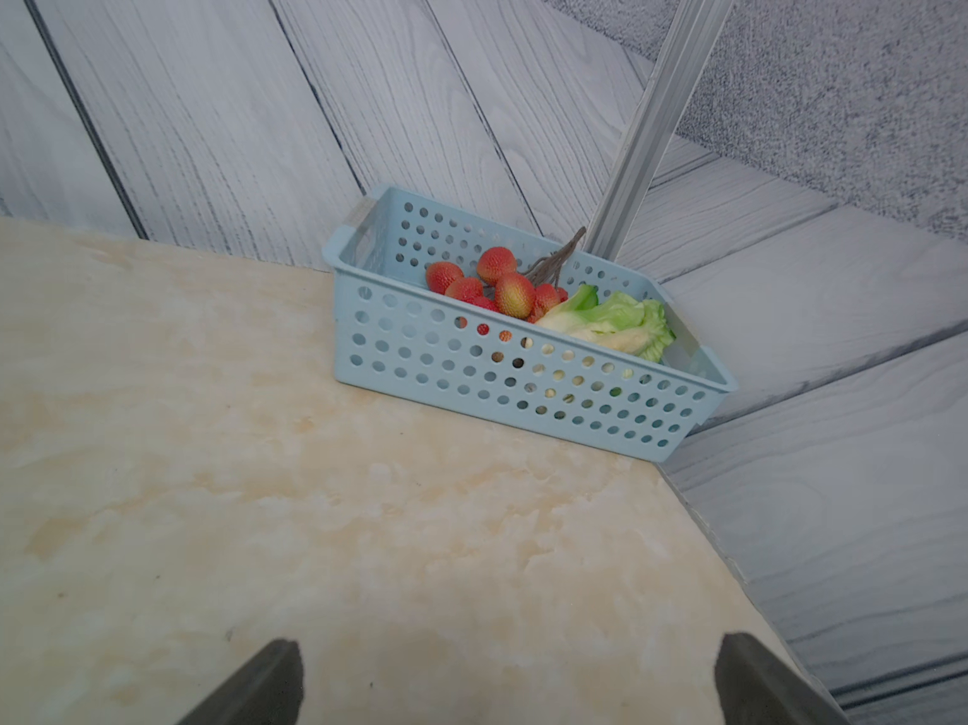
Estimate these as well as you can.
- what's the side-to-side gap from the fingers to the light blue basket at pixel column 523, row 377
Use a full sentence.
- Measured sideways from the fingers, the position of the light blue basket at pixel column 523, row 377 is 0.012 meters right.
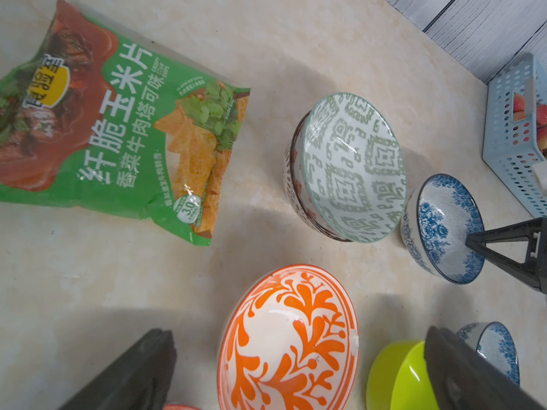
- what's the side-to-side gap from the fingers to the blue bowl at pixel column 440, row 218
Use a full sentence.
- Measured sideways from the fingers, the position of the blue bowl at pixel column 440, row 218 is 0.183 meters right.
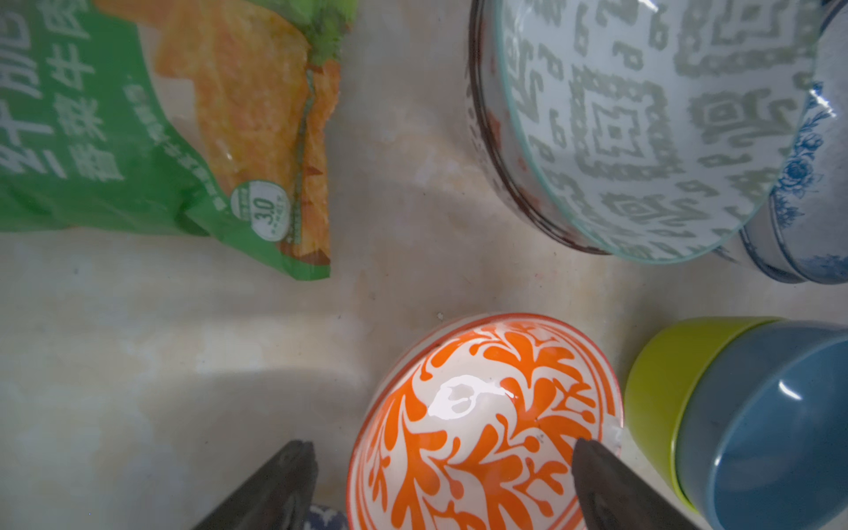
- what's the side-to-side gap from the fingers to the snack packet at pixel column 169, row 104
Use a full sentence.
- Measured sideways from the fingers, the position of the snack packet at pixel column 169, row 104 is 0.073 meters left.
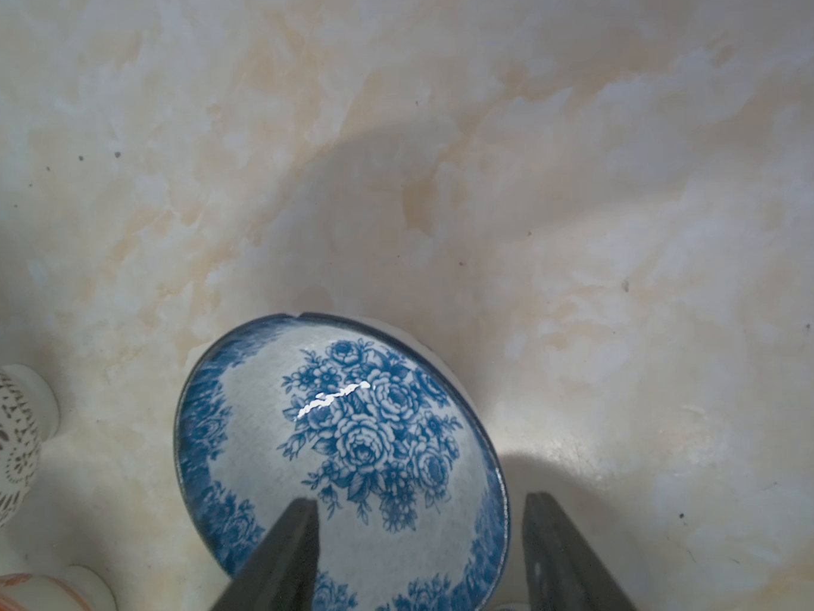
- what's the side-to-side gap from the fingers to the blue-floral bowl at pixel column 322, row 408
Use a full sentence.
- Measured sideways from the fingers, the position of the blue-floral bowl at pixel column 322, row 408 is 0.037 meters left.
